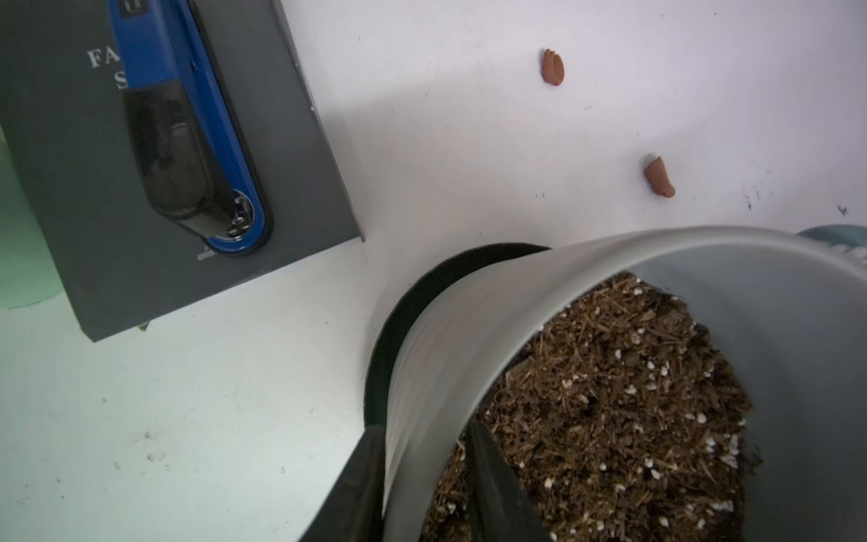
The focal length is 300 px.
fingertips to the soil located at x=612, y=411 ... 124 mm
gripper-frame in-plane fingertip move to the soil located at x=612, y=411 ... 100 mm to the right; 52 mm down
